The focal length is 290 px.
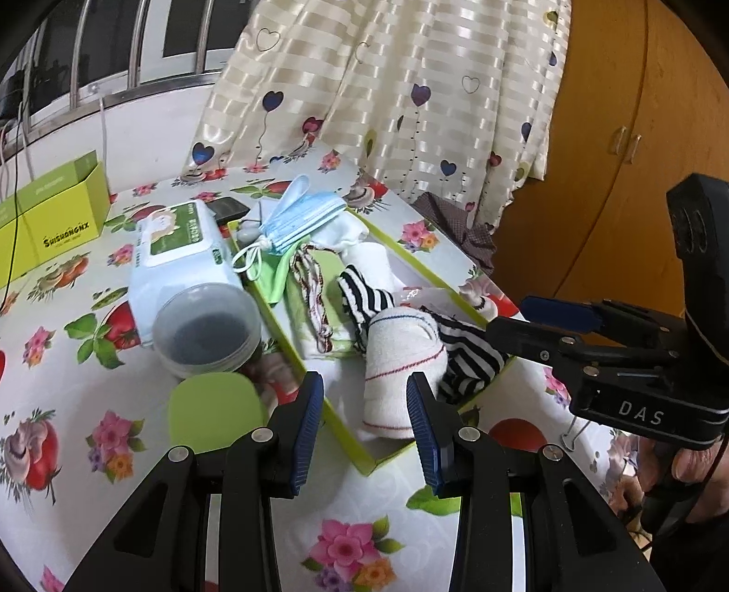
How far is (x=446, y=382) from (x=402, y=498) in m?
0.09

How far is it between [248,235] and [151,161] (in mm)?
401

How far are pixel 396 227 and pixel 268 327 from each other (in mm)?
236

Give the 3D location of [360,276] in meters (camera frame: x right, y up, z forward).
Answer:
(-0.003, 0.014, 0.214)

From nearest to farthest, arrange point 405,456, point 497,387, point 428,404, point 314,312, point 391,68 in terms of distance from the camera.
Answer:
1. point 428,404
2. point 405,456
3. point 314,312
4. point 497,387
5. point 391,68

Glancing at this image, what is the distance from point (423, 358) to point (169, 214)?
254 mm

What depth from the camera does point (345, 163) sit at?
0.47 meters

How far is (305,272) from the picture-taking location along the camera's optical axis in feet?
0.73

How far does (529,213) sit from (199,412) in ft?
3.32

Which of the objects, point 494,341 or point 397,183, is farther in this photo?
point 397,183

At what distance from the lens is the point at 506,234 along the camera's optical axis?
91.4cm

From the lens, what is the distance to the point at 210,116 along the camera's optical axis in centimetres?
40.3

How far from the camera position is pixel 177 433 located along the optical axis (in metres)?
0.10

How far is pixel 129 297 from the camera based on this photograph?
0.515 feet

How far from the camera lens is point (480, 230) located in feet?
1.96

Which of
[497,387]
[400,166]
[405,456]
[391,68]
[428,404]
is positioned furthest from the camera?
[400,166]

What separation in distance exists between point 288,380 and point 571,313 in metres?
0.20

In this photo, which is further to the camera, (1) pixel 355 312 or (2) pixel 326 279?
(2) pixel 326 279

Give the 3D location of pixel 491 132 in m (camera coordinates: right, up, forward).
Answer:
(0.352, 0.460, 0.645)

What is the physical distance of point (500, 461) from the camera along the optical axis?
0.06 meters

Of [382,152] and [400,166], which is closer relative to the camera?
[382,152]

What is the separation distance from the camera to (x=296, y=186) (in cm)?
23.7

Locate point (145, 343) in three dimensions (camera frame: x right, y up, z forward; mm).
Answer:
(-157, -32, 159)
